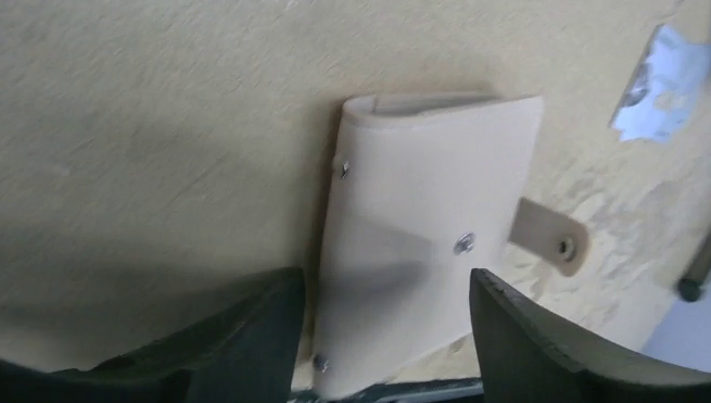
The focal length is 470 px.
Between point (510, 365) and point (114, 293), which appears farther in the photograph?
point (114, 293)

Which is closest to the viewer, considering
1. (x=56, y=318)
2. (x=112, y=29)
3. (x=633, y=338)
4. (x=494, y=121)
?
(x=112, y=29)

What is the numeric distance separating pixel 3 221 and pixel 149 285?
36 millimetres

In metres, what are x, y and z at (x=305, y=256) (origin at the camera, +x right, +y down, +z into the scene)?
(-0.016, 0.018, 0.153)

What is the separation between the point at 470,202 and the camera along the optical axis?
154 mm

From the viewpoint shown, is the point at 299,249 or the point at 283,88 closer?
the point at 283,88

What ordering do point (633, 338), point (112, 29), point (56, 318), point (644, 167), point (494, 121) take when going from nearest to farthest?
point (112, 29) < point (56, 318) < point (494, 121) < point (644, 167) < point (633, 338)

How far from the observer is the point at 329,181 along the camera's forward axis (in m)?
0.144

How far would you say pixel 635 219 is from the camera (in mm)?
325

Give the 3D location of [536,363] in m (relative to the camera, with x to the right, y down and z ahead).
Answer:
(0.031, 0.027, 0.078)

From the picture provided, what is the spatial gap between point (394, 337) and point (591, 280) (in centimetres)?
22.5

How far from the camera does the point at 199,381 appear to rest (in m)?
0.069

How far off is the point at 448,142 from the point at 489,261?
0.068 m

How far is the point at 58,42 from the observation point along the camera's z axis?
90 millimetres

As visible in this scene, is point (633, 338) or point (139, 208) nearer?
point (139, 208)

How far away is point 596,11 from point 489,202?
0.095 meters

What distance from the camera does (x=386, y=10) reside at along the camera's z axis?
127 millimetres

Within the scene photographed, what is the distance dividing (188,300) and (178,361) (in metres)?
0.062

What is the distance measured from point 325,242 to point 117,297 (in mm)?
55

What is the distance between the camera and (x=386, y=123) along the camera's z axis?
12.0 cm

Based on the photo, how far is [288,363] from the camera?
0.127 meters

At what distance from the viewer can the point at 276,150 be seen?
128 mm

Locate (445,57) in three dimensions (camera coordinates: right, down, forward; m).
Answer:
(0.029, -0.046, 0.147)
